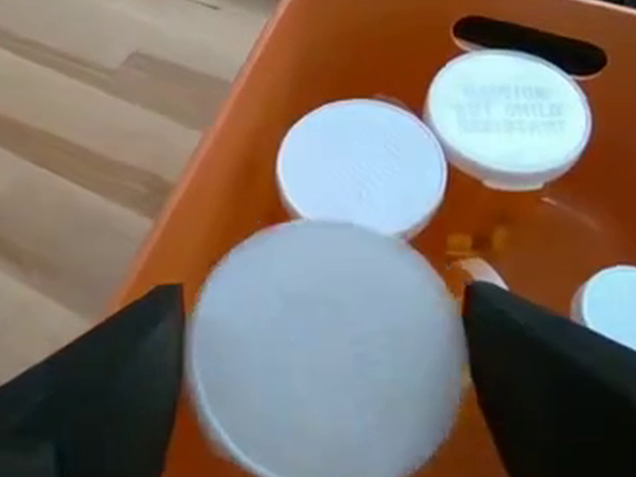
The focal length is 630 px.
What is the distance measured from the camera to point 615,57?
0.638 ft

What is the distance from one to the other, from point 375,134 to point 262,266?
0.07 metres

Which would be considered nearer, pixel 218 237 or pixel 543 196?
pixel 218 237

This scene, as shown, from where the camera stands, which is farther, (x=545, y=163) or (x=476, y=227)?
(x=476, y=227)

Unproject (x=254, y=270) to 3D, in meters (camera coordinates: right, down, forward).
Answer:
(-0.010, 0.005, 0.102)

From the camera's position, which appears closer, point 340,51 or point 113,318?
point 113,318

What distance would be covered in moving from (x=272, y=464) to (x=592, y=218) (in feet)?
0.61

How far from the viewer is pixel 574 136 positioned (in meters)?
0.18

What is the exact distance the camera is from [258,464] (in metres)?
0.09

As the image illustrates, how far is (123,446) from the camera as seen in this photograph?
74 mm

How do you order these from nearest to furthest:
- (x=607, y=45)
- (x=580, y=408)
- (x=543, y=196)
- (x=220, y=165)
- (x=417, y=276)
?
(x=580, y=408) < (x=417, y=276) < (x=220, y=165) < (x=607, y=45) < (x=543, y=196)

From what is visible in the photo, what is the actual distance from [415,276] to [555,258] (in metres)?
0.15

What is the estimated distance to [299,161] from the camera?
160mm

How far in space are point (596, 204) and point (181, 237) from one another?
15.7cm

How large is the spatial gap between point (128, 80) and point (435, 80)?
0.15 meters

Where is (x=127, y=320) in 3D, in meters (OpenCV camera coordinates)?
(-0.027, 0.012, 0.088)

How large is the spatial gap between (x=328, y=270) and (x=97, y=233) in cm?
16.2

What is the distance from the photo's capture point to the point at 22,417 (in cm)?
6.1

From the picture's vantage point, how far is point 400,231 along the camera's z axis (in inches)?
5.98

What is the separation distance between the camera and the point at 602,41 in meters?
0.19

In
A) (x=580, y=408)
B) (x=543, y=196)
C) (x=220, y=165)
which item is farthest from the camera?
(x=543, y=196)

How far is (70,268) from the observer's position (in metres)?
0.23

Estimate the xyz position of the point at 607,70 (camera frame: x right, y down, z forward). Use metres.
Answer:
(0.090, -0.052, 0.199)
